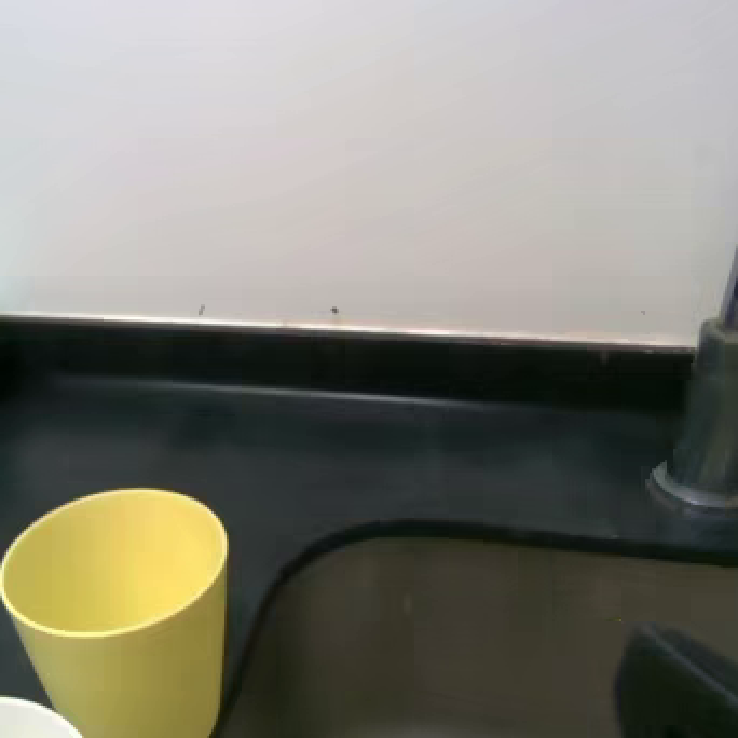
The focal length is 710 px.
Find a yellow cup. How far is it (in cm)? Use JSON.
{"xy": [115, 568], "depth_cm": 27.7}
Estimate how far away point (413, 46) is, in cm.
42.5
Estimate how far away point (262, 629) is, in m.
0.321
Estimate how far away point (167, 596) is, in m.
0.282
